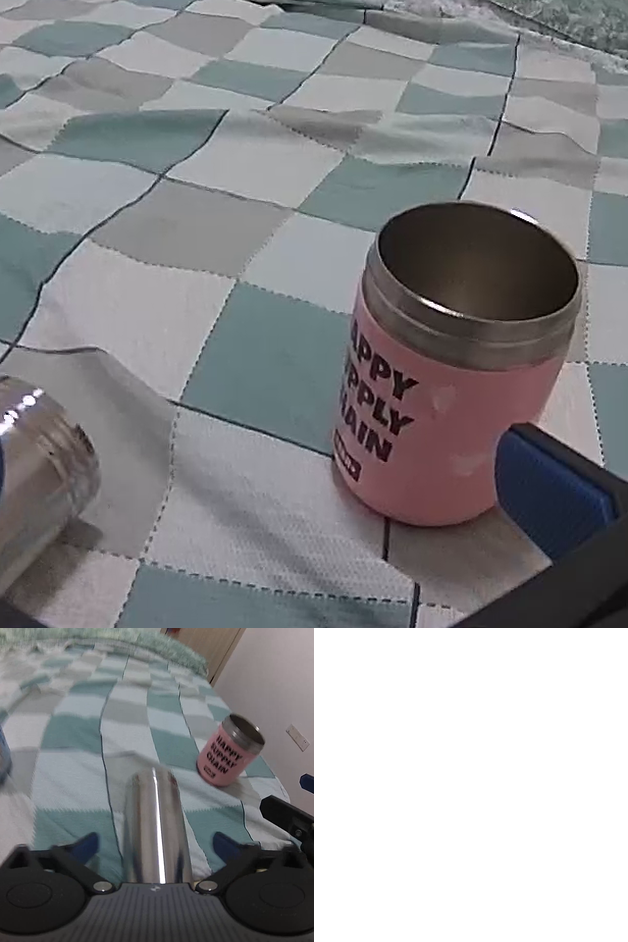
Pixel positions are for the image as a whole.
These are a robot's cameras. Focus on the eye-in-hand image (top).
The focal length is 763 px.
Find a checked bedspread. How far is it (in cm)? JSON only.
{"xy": [211, 167], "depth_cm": 54.9}
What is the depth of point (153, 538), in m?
0.27
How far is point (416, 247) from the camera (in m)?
0.28
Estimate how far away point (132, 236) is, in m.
0.46
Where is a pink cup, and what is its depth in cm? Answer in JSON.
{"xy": [445, 381], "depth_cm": 24.2}
